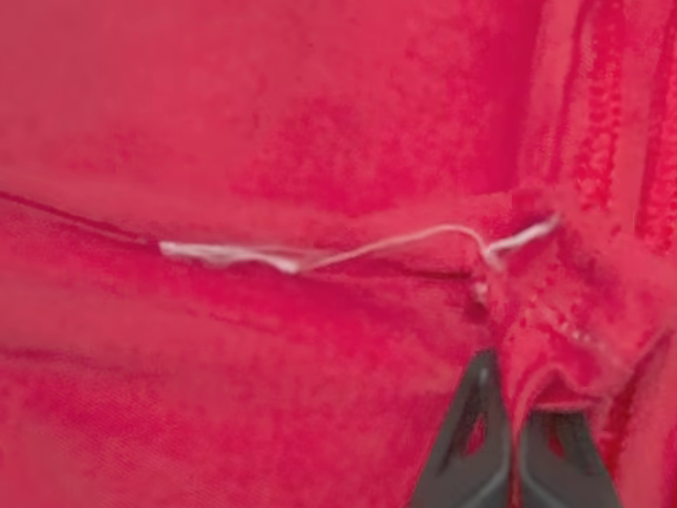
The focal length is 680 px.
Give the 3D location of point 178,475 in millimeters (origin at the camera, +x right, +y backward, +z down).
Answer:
(-26, -117, 37)

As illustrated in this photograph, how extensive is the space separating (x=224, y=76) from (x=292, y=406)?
6.7 cm

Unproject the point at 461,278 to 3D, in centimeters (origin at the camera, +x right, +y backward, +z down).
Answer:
(1.9, -10.5, 0.4)

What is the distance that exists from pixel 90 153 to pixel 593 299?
0.104m

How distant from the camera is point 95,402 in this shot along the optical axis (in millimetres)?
128

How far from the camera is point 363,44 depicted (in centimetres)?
13.0

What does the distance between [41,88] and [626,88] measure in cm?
12.1

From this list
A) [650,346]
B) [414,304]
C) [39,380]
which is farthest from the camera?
[39,380]

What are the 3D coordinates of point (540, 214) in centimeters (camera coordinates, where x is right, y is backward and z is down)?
(2.9, -9.6, -0.6)

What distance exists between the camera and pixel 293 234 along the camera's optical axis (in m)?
0.120

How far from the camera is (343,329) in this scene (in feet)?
0.367

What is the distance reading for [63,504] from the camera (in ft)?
0.408

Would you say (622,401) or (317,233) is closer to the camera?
(622,401)

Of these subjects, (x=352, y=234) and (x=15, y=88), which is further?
(x=15, y=88)

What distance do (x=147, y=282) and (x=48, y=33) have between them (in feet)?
0.228

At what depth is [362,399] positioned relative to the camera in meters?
0.107

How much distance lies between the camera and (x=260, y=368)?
0.380ft

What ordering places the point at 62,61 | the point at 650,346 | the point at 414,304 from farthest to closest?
the point at 62,61, the point at 414,304, the point at 650,346

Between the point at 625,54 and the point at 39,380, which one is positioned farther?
the point at 39,380

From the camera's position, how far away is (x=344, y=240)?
0.115m

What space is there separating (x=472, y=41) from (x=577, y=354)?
6.2 cm

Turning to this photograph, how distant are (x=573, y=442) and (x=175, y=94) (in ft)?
0.341

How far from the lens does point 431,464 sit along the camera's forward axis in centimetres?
8.0
